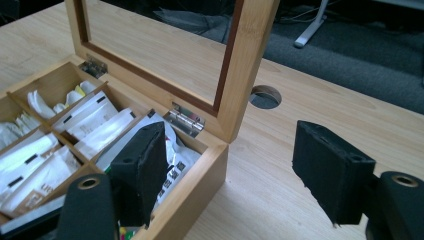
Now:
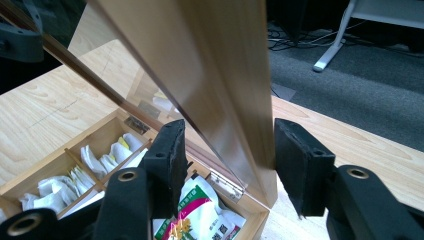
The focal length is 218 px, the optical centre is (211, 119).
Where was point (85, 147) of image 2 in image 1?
[33, 92]
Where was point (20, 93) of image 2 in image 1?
out of view
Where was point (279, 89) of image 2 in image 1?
hidden
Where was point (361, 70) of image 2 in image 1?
[340, 47]
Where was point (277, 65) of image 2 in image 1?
hidden
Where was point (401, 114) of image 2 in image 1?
[374, 89]
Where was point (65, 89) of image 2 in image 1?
[19, 45]
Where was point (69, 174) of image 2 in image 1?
[14, 121]
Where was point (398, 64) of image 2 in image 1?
[375, 41]
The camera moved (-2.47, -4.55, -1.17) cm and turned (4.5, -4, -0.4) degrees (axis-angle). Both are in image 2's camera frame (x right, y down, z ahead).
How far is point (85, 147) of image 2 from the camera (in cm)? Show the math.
Same point in image 1: (33, 92)
Lens distortion: small
Without the rotation = (33, 92) rotated by (-4.5, 4, 0.4) degrees = (58, 109)
Shift in y = 109 - 147 = -38 px
Pixels from centre = 109 - 119 = -10 px
Depth = (focal length · move down - pixels from centre · move ahead) / shift = (218 · (-4.55) - (-10) · (-1.17)) / (-38) = (-991.9 - 11.7) / (-38) = -1003.6 / (-38) = 26.4 cm
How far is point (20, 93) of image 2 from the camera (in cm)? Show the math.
Same point in image 1: out of view, so can't triangulate
Depth ≈ 45.8 cm
